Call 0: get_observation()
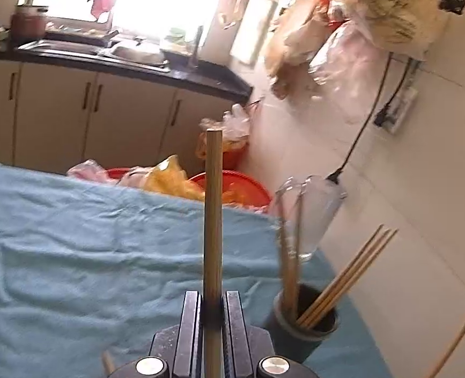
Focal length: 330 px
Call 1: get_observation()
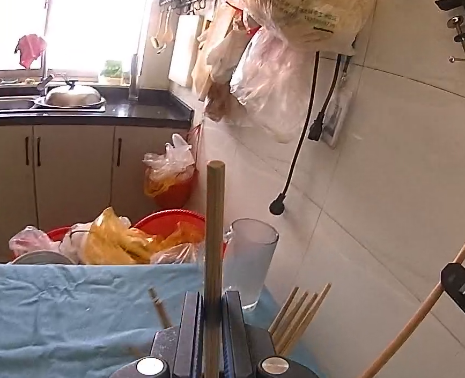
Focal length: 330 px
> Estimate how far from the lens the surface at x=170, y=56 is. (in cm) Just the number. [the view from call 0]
184.2
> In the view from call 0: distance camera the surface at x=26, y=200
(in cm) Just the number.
47.9
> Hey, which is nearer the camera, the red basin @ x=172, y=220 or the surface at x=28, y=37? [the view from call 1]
red basin @ x=172, y=220
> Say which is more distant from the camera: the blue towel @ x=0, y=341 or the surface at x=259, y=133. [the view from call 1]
surface at x=259, y=133
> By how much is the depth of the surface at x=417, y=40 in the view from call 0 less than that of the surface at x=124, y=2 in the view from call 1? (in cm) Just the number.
109.7
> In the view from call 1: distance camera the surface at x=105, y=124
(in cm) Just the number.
133.5
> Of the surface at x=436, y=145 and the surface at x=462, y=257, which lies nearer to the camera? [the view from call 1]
surface at x=462, y=257
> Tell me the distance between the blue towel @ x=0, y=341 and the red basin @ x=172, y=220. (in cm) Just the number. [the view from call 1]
69.5
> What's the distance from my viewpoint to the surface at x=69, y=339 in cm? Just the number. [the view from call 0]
31.0
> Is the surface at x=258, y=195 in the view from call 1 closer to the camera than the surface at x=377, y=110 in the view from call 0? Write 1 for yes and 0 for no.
0
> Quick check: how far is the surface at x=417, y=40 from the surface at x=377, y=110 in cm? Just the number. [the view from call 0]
21.8
